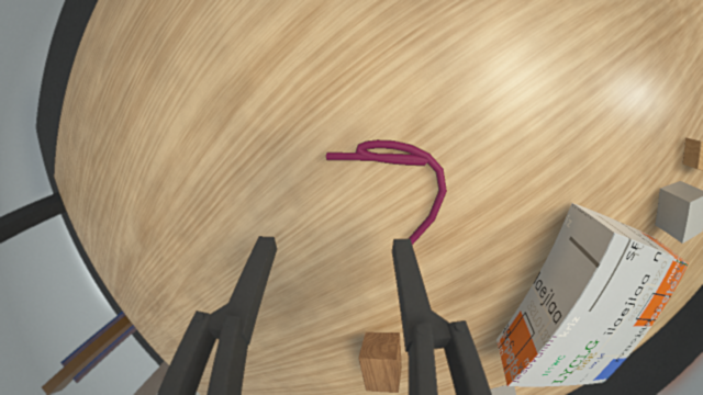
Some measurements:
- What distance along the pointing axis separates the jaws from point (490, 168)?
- Point (490, 168): 6.2 centimetres.
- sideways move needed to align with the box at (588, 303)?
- About 18.3 centimetres right.
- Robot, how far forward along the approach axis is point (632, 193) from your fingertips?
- 2.6 centimetres forward.
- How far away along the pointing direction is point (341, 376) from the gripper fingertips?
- Roughly 1.6 centimetres.
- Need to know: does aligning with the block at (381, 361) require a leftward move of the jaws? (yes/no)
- No.
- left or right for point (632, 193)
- Looks like right.
